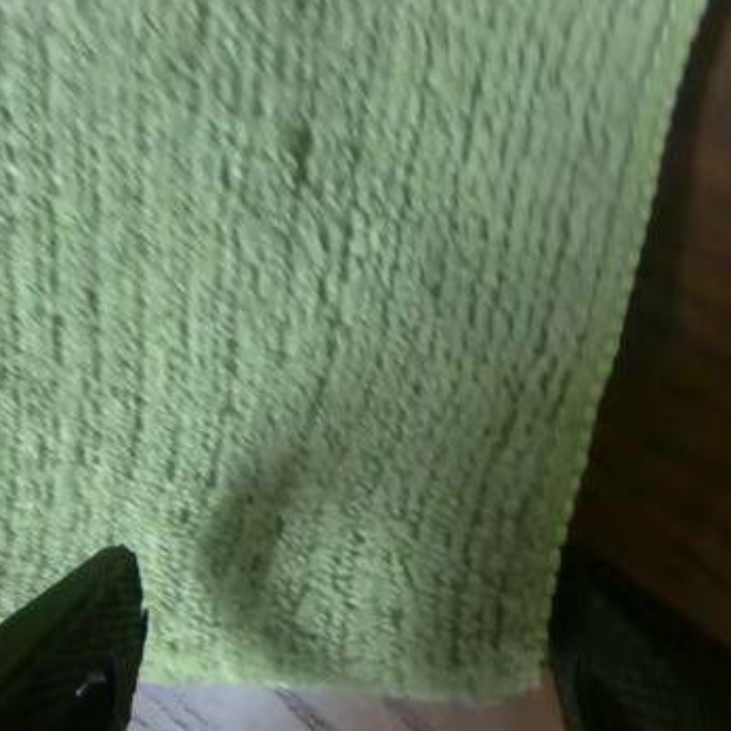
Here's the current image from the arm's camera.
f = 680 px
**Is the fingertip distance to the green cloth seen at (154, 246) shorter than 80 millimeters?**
yes

